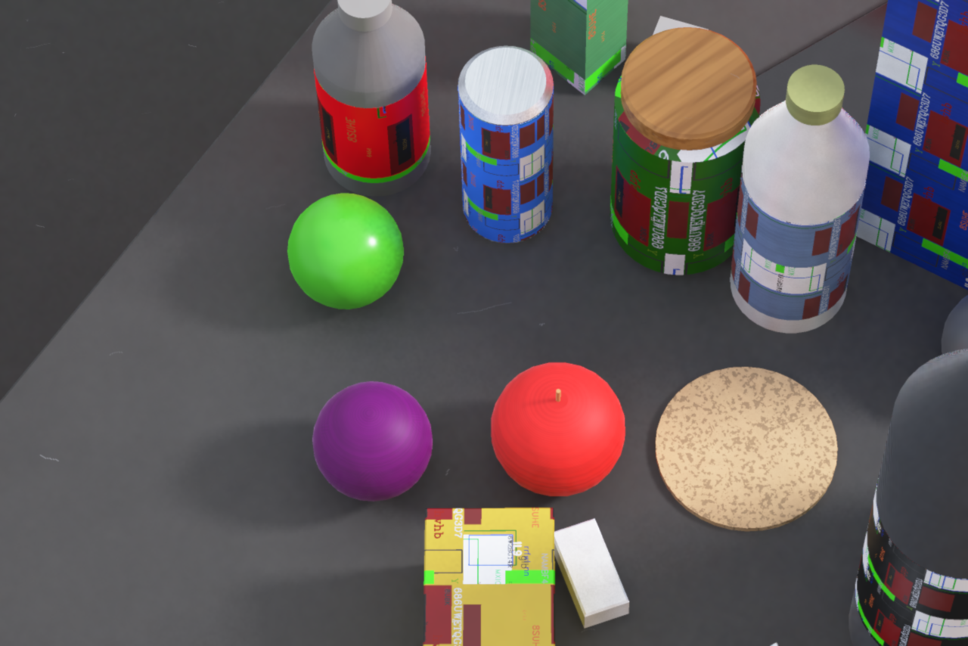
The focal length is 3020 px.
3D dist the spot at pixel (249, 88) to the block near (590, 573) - 1.0 m
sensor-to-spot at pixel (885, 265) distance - 1.8 m
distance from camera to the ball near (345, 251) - 1.7 m
